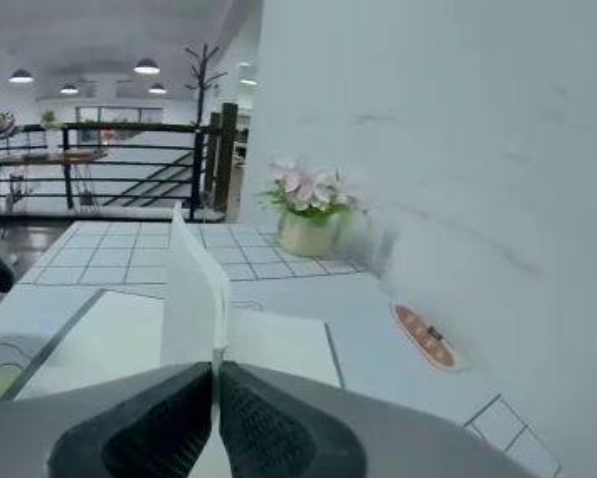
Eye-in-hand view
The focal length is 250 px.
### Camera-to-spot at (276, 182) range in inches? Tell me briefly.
It's about 18 in away.

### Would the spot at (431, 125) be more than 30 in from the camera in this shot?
No.

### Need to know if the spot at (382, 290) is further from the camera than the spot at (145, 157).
No.

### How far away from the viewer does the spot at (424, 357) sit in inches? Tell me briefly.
12 in, roughly.

